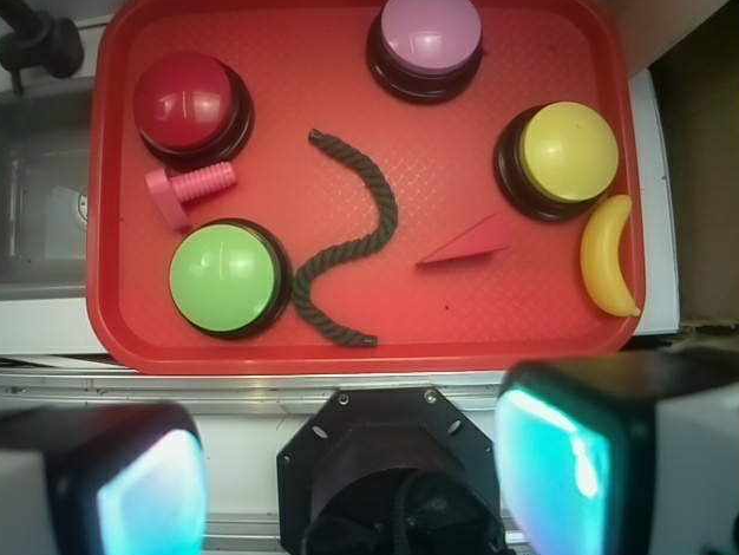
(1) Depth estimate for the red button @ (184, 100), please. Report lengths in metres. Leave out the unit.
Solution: 0.260
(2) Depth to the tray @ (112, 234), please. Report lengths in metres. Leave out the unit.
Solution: 0.281
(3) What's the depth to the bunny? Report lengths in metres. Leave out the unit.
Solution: not in this picture
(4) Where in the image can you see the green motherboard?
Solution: green motherboard not found
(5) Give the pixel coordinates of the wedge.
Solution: (466, 246)
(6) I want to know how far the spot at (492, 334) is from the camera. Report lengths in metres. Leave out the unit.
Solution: 0.293
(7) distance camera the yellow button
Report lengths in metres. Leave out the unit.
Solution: 0.263
